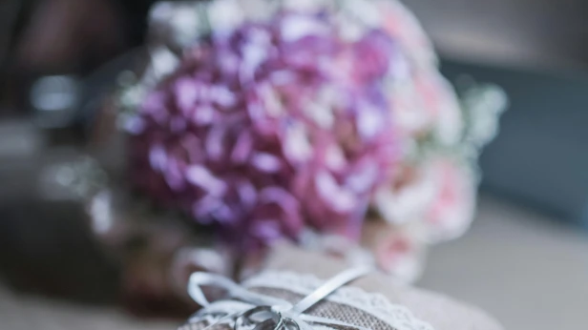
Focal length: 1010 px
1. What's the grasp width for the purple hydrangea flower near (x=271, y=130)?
12 cm.
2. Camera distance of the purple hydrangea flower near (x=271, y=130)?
46 cm.
